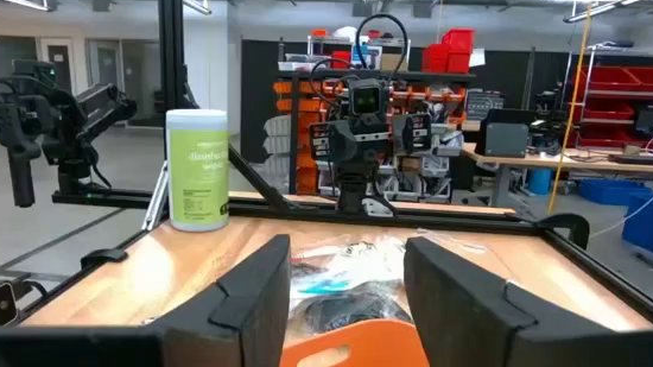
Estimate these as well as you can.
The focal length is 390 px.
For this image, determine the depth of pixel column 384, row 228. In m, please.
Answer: 0.755 m
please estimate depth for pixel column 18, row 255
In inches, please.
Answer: 88.8 in
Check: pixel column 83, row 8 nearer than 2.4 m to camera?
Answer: nope
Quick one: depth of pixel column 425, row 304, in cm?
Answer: 9.1 cm
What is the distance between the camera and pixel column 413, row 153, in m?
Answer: 0.597 m
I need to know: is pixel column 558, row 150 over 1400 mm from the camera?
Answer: yep
